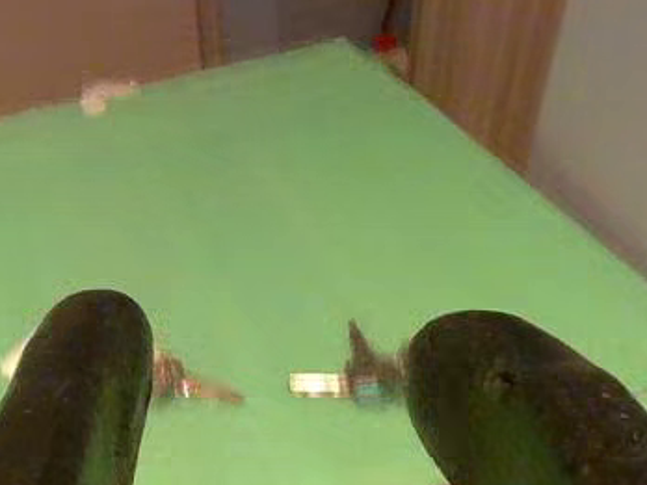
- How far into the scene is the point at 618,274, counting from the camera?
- Around 41.4cm.
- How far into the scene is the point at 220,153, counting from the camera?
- Around 51.9cm.
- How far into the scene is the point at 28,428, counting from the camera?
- Around 6.4cm.
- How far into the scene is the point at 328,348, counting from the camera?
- Around 36.1cm.
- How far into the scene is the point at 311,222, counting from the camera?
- Around 45.2cm.
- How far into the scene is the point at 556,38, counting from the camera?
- Around 48.1cm.
